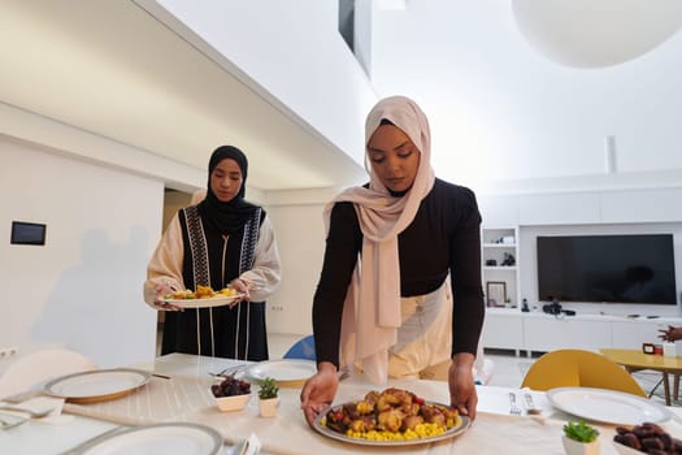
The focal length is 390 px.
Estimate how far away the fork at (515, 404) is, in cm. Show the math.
Edge pixels: (513, 392), (514, 415)
True size ~ 5.0 cm
Size in the image = sqrt((514 - 513)**2 + (415 - 392)**2) = 23 px
Depth = focal length * true size / size in the image = 390 * 5.0 / 23 = 84.8 cm
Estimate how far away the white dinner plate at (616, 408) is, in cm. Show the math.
Edge pixels: (546, 396), (671, 416)
True size ~ 26.8 cm
Size in the image = sqrt((671 - 546)**2 + (416 - 396)**2) = 127 px
Depth = focal length * true size / size in the image = 390 * 26.8 / 127 = 82.3 cm
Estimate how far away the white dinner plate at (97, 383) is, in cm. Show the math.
Edge pixels: (43, 392), (150, 378)
True size ~ 26.4 cm
Size in the image = sqrt((150 - 43)**2 + (392 - 378)**2) = 108 px
Depth = focal length * true size / size in the image = 390 * 26.4 / 108 = 95.3 cm
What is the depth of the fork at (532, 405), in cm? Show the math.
Edge pixels: (524, 392), (538, 415)
True size ~ 6.0 cm
Size in the image = sqrt((538 - 524)**2 + (415 - 392)**2) = 27 px
Depth = focal length * true size / size in the image = 390 * 6.0 / 27 = 86.7 cm
